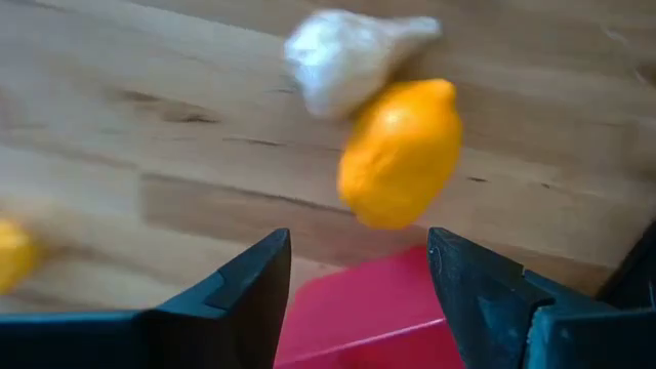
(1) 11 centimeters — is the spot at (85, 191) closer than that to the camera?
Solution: no
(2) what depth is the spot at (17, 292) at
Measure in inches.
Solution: 10.3 inches or so.
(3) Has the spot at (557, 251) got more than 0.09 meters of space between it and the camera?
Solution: yes
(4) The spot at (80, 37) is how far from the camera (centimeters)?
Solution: The spot at (80, 37) sits about 17.0 centimeters away.
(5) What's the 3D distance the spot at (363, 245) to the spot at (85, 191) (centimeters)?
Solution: Around 18.3 centimeters, point to point.
